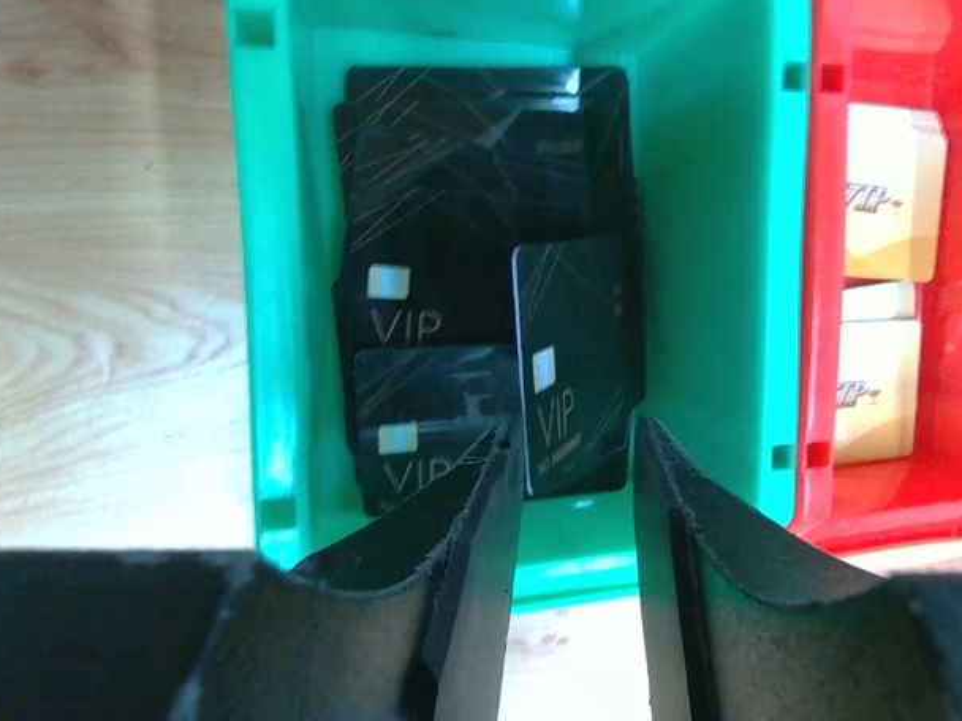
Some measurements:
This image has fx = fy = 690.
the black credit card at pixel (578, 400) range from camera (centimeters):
20.8
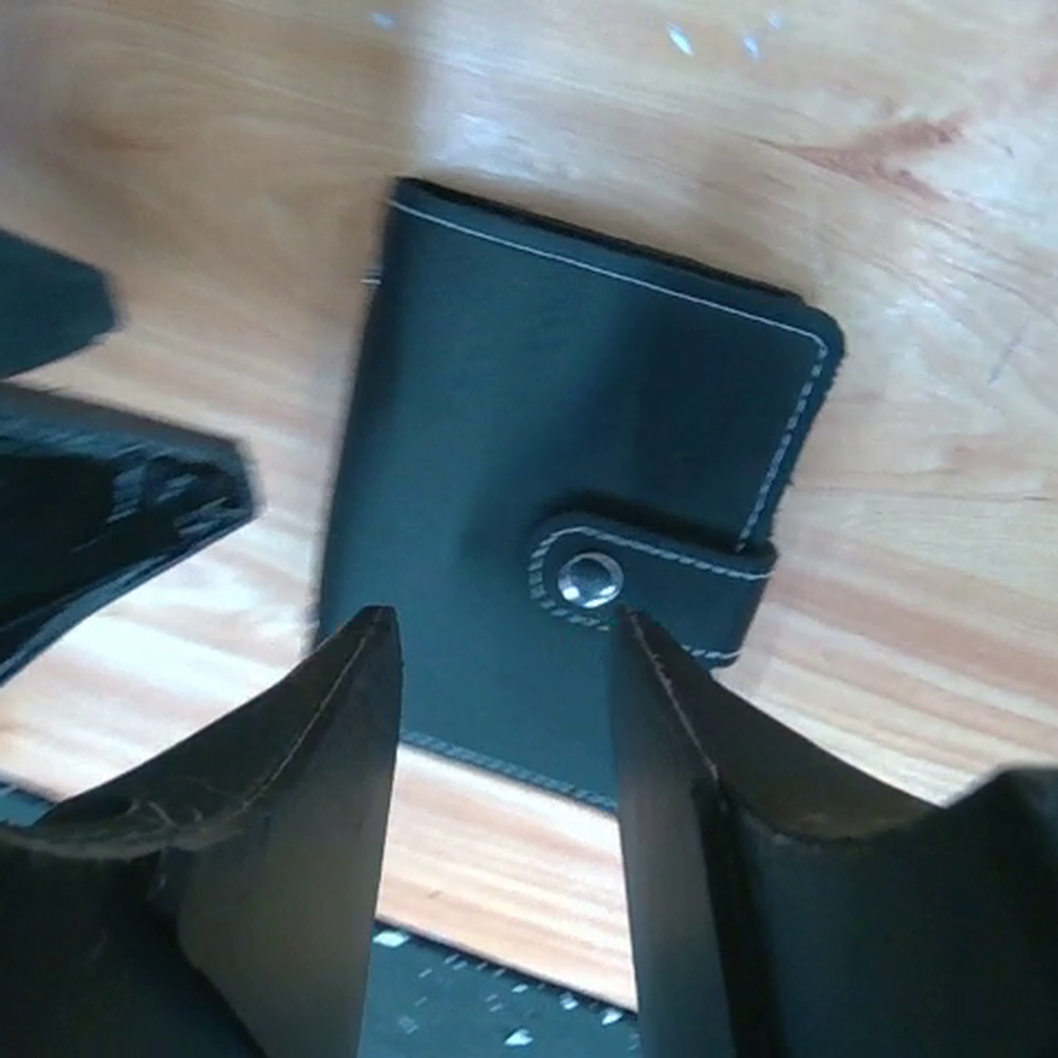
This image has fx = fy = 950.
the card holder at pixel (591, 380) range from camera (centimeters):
15.8
